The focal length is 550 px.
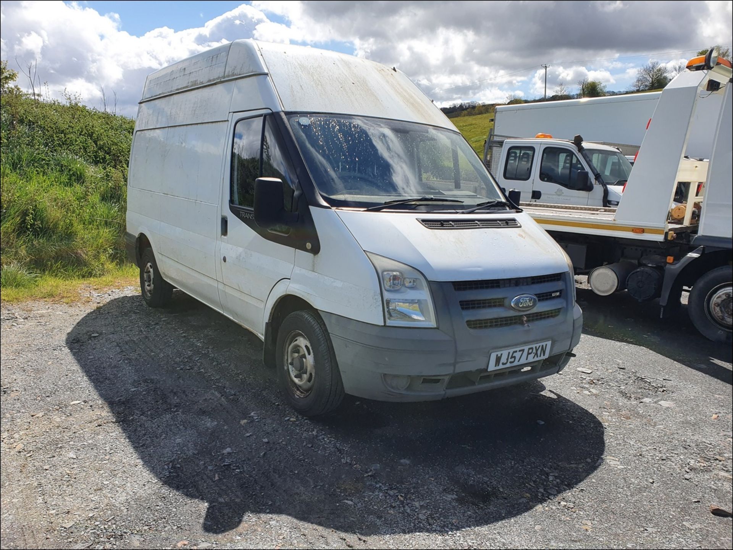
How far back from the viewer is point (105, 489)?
2.97m

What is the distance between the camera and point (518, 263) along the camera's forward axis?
11.4 feet

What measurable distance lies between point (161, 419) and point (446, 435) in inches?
78.2

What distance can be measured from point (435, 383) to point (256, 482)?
1183mm

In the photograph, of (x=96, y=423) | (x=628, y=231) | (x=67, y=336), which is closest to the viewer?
(x=96, y=423)

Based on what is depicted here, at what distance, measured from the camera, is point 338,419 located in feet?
12.7

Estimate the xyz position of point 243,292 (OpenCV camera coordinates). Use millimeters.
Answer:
(-987, 138, 4402)

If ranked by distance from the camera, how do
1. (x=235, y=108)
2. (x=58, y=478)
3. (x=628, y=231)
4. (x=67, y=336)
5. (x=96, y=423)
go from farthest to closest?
1. (x=628, y=231)
2. (x=67, y=336)
3. (x=235, y=108)
4. (x=96, y=423)
5. (x=58, y=478)

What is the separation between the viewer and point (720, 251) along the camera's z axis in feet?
9.53

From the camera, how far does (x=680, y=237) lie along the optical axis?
6305 millimetres

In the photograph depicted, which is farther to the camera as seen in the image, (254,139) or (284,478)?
(254,139)

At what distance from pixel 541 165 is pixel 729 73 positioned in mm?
8853

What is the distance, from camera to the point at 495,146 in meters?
12.5

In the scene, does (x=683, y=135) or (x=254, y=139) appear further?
(x=683, y=135)

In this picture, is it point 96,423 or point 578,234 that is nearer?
point 96,423

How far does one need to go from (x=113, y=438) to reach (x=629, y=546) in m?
3.02

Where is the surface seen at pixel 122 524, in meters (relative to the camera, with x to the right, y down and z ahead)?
(-1.19, 1.22, 2.68)

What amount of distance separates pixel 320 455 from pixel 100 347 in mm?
3009

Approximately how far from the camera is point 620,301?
7.50m

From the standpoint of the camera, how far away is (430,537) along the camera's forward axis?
265cm

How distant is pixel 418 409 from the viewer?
4.04 meters

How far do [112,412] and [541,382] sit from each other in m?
3.37

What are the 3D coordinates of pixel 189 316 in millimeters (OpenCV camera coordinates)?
(-2075, 483, 6410)
